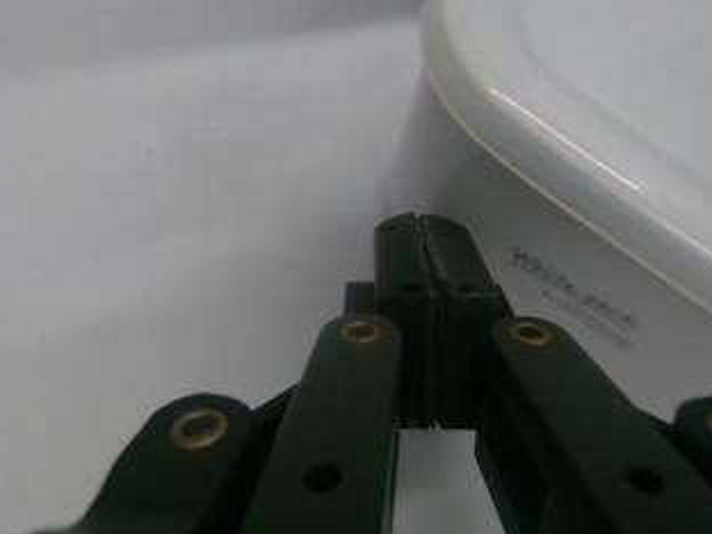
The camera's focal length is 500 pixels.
> Straight-line distance, the spot at (249, 55) to the spot at (384, 411)? Give it in cm.
My estimate is 12 cm.
> The spot at (405, 503) to the spot at (359, 334), how far? Give it in cm.
Around 4 cm, point to point.
> So how far away from us is the spot at (249, 55) in this picture? Give it in cm.
About 15 cm from the camera.
> Tell which is farther away: the spot at (384, 411) or the spot at (414, 44).
The more distant is the spot at (414, 44).
> Checking: how far is the spot at (416, 21) from my camera right now? Give it in cm.
It's 17 cm away.
> Find the distance between the spot at (359, 334) and the camera. Give it in cm.
It's about 8 cm away.
> Work out how far the spot at (405, 503) is from the camera's viewpoint. Give it in cm.
Its depth is about 10 cm.
